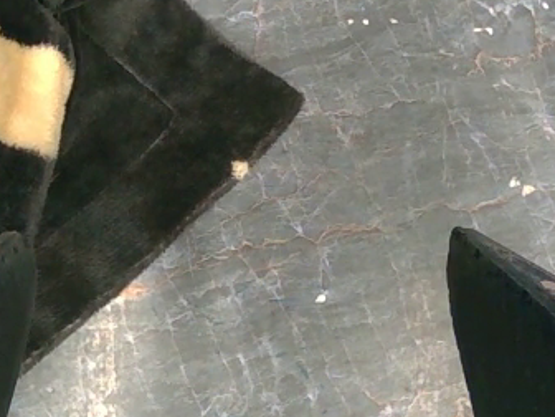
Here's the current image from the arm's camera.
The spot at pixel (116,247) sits thirty-two centimetres from the camera.
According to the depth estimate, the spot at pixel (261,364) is thirty-three centimetres from the camera.
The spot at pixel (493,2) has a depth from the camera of thirty-five centimetres.
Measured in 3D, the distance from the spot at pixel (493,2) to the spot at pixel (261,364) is twenty-one centimetres.
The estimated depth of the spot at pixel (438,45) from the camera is thirty-four centimetres.
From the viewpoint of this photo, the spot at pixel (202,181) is thirty-two centimetres away.
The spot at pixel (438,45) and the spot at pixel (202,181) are thirteen centimetres apart.
